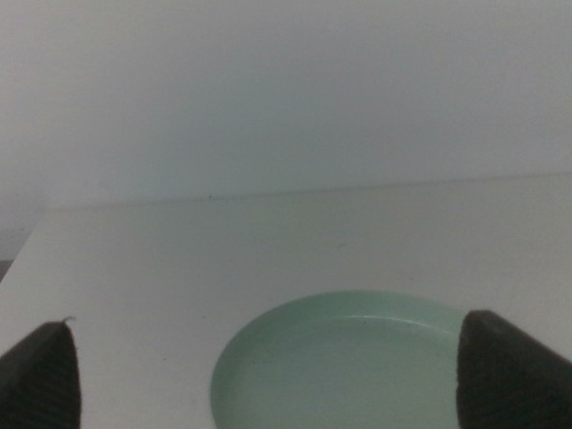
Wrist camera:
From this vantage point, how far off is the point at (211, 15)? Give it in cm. 57.2cm
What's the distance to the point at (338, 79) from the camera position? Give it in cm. 61.2cm
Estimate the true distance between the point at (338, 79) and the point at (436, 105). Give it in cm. 10.4cm
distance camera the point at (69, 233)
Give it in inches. 23.7in
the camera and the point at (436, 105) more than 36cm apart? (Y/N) Y
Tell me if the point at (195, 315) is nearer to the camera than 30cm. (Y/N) N
